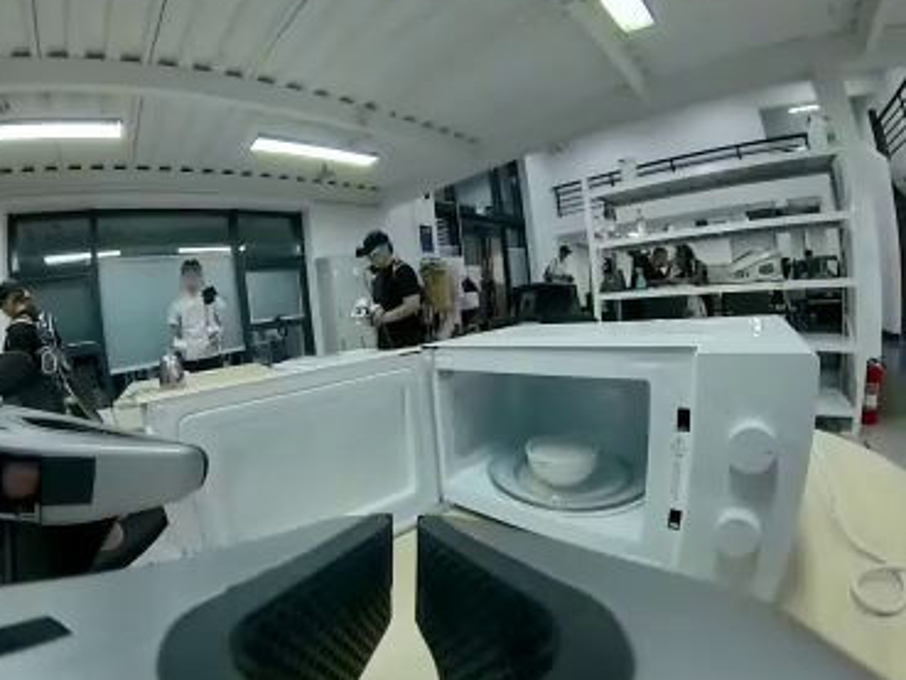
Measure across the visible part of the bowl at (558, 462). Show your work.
Physical span ≈ 8.7 cm
Opposite edges: (526, 458), (592, 469)
Span in the image = √((592 - 526)² + (469 - 458)²) = 67 px
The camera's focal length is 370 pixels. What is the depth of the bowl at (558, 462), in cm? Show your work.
Depth = focal length · physical span / span in the image = 370 · 8.7 / 67 = 48.0 cm
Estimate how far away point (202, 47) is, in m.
1.836
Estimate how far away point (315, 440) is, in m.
0.432
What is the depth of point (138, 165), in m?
3.192
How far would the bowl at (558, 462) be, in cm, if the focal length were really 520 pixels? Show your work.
Depth = focal length · physical span / span in the image = 520 · 8.7 / 67 = 67.5 cm
